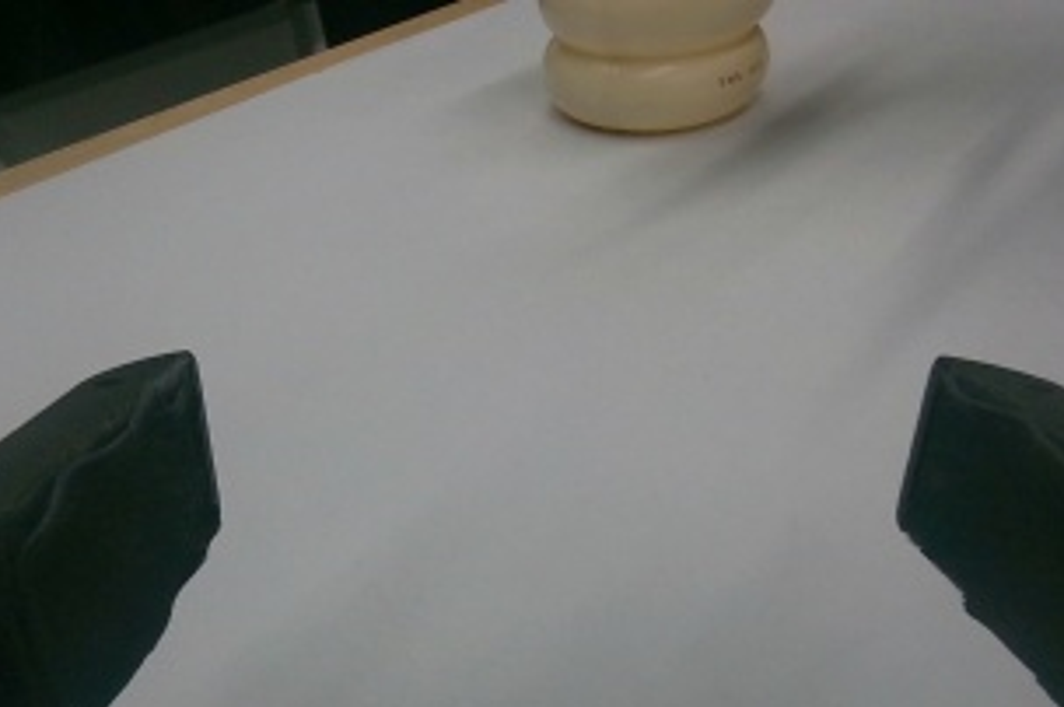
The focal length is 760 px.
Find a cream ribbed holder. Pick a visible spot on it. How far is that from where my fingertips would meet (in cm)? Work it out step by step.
Where the fingertips would meet: pixel (572, 433), depth: about 11.2 cm
Cream ribbed holder: pixel (656, 68), depth: about 32.0 cm
Forward = object depth - fingertip depth = 32.0 - 11.2 = 20.8 cm
Right of the fingertips: about 5.4 cm
Down from the fingertips: about -15.1 cm
Straight-line distance = sqrt(forward^2 + right^2 + down^2) = sqrt(20.8^2 + 5.4^2 + (-15.1)^2) = 26.3 cm
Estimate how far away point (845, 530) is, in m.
0.172
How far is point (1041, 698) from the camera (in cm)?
14.0
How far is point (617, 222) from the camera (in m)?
0.290
